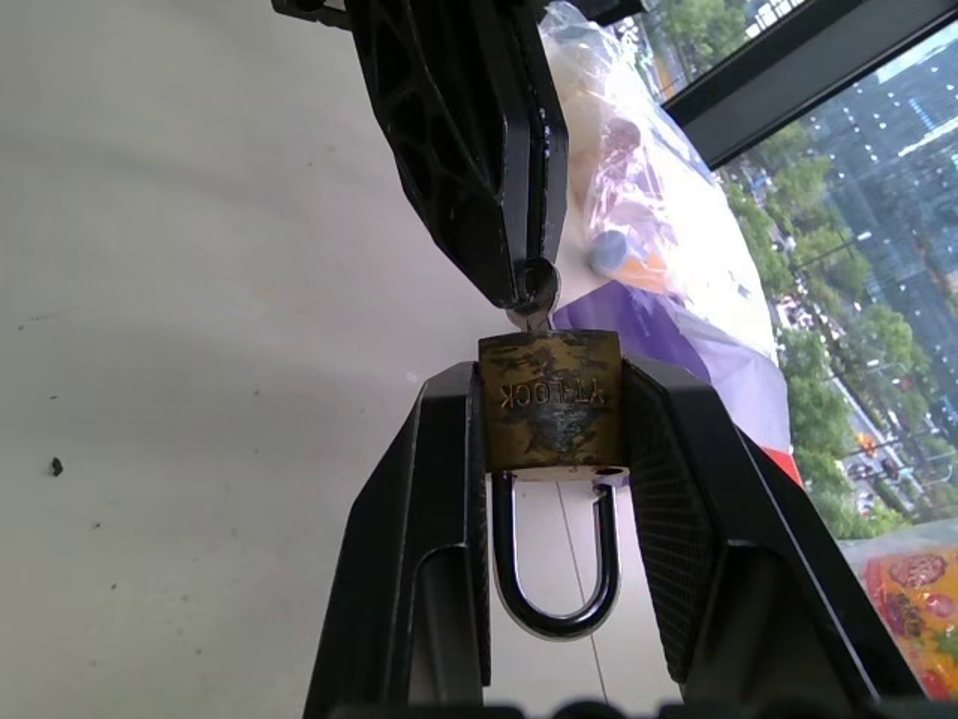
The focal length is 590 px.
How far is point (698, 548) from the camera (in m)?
0.063
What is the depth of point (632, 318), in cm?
33.2
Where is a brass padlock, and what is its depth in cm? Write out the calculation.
Location: (550, 399)
Edge pixels: (549, 332), (555, 465)
Size in pixels = sqrt((555 - 549)**2 + (465 - 332)**2) = 133 px
Physical size ~ 2.1 cm
Depth = focal length * physical size / size in pixels = 590 * 2.1 / 133 = 9.3 cm
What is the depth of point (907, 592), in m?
0.354
